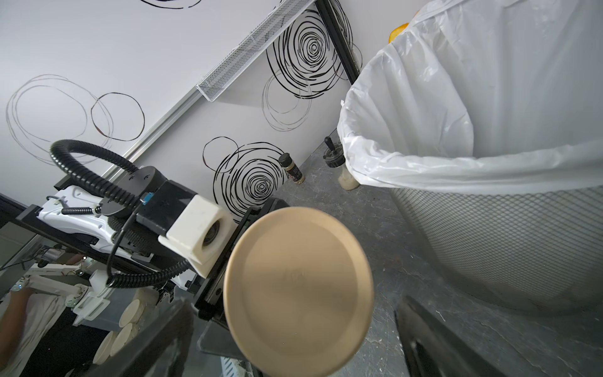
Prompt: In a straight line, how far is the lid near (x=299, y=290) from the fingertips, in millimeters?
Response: roughly 10 mm

